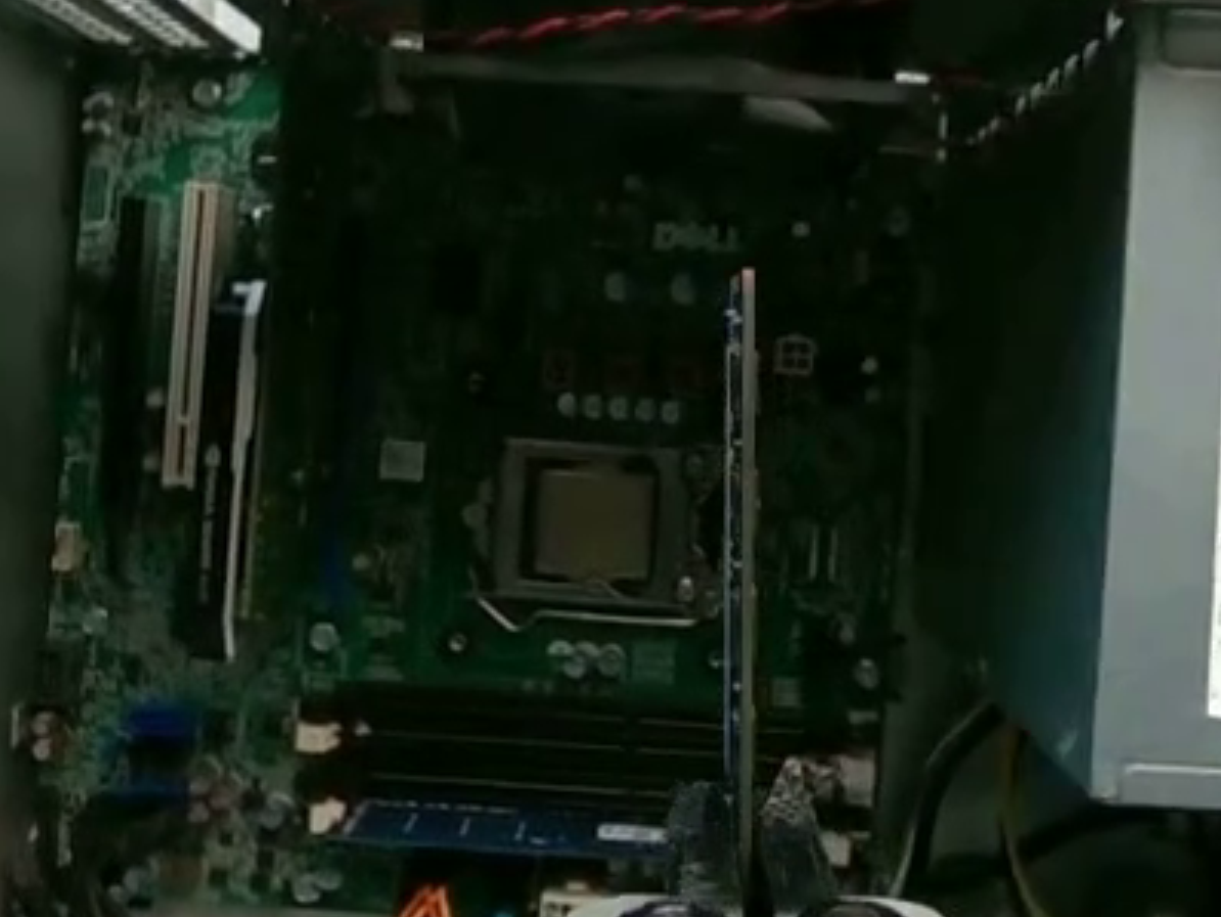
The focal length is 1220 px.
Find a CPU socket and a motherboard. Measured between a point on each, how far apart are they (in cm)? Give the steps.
CPU socket: at (590, 513), depth ≈ 34.8 cm
Motherboard: at (394, 581), depth ≈ 35.3 cm
Gap across the image ≈ 6.1 cm
Depth gap = 35.3 − 34.8 = 0.5 cm
Total distance = √(gap across the image² + depth gap²) = √(6.1² + 0.5²) = 6.1 cm
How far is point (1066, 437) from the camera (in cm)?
23.9
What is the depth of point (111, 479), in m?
0.349
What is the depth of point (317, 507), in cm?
32.8
